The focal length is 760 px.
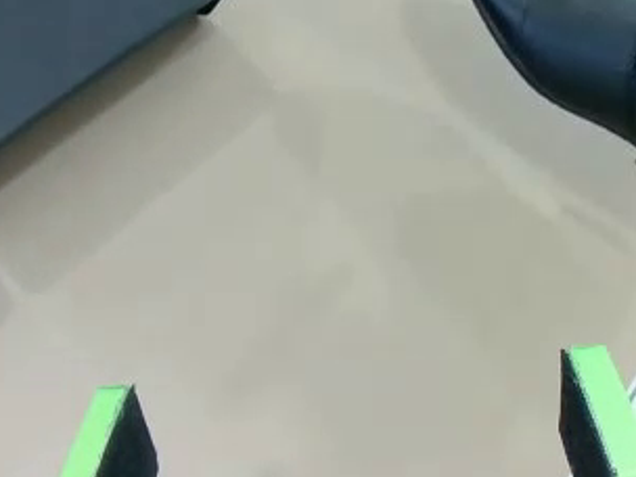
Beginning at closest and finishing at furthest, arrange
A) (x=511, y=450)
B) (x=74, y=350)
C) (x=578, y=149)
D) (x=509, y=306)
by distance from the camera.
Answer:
(x=74, y=350), (x=511, y=450), (x=509, y=306), (x=578, y=149)

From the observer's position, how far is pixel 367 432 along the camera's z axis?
0.457 metres

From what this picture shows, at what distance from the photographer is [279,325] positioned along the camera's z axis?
46.8cm

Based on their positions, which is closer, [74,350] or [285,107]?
[74,350]

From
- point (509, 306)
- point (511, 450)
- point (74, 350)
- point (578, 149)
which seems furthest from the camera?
point (578, 149)

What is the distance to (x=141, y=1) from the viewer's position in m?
0.446

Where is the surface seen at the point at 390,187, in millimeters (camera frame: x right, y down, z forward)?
(49, -35, 516)

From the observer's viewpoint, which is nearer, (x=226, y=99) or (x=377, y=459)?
(x=377, y=459)

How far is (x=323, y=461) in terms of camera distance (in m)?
0.445

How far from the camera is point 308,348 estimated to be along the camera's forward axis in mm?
467

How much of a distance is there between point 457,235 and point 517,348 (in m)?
0.088

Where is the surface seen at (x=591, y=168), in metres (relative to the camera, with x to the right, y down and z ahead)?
(0.211, -0.052, 0.560)

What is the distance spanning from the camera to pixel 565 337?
1.666ft

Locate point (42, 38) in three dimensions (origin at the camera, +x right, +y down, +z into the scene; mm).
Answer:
(-164, -115, 418)

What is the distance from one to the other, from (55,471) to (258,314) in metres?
0.156

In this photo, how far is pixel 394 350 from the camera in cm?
47.9

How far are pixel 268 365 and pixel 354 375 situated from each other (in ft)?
0.177

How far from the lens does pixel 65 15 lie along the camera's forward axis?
1.397 ft

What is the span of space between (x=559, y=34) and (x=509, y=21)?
0.109 feet

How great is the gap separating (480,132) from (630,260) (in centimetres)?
15.1

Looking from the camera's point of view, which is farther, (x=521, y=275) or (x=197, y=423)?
(x=521, y=275)

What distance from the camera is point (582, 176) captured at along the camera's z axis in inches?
21.91

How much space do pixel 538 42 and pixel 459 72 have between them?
11.3 cm
